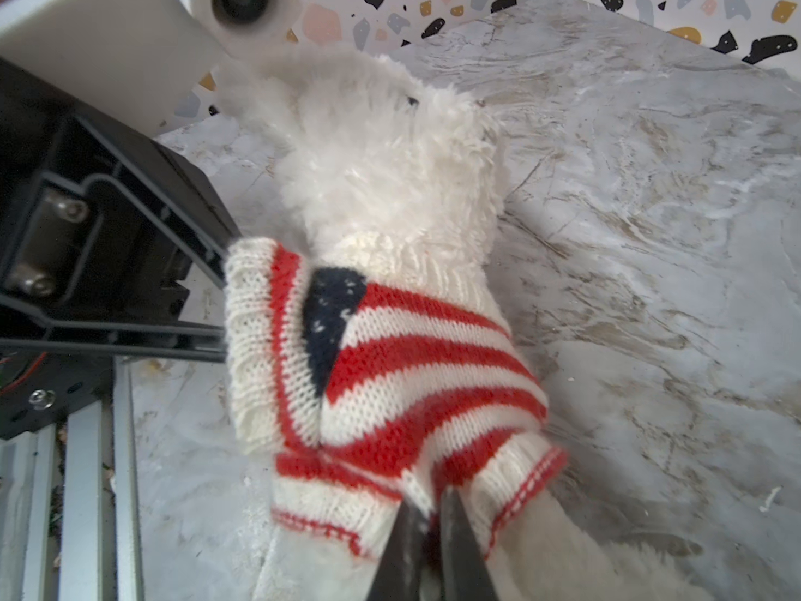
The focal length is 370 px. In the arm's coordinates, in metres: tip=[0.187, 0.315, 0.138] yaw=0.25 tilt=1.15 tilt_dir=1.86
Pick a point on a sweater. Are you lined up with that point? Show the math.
Sweater: at (403, 373)
Where the gripper would land, going straight down: (449, 562)
Error right in the image ≈ -0.005 m
Error up in the image ≈ 0.028 m
Image right, in the arm's axes = (cos(yaw), sin(yaw)) = (cos(0.25), sin(0.25)) = (0.969, 0.247)
Image up, in the arm's axes = (-sin(yaw), cos(yaw)) = (-0.247, 0.969)
Move = error right × image right + error up × image up = -0.005 × (0.969, 0.247) + 0.028 × (-0.247, 0.969) = (-0.012, 0.026) m
Target = tip + move = (0.187, 0.315) + (-0.012, 0.026) = (0.175, 0.341) m
Length of the move = √((-0.012)² + 0.026²) = 0.029 m
Lined up (within 0.02 m)? 0.029 ≥ 0.02, so no
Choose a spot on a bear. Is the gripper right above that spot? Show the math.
Bear: at (369, 145)
Where the gripper would land, going straight down: (449, 562)
Error right in the image ≈ -0.021 m
Error up in the image ≈ 0.120 m
Image right, in the arm's axes = (cos(yaw), sin(yaw)) = (cos(0.25), sin(0.25)) = (0.969, 0.247)
Image up, in the arm's axes = (-sin(yaw), cos(yaw)) = (-0.247, 0.969)
Move = error right × image right + error up × image up = -0.021 × (0.969, 0.247) + 0.120 × (-0.247, 0.969) = (-0.050, 0.111) m
Target = tip + move = (0.187, 0.315) + (-0.050, 0.111) = (0.137, 0.426) m
Length of the move = √((-0.050)² + 0.111²) = 0.122 m
Lined up (within 0.02 m)? 0.122 ≥ 0.02, so no
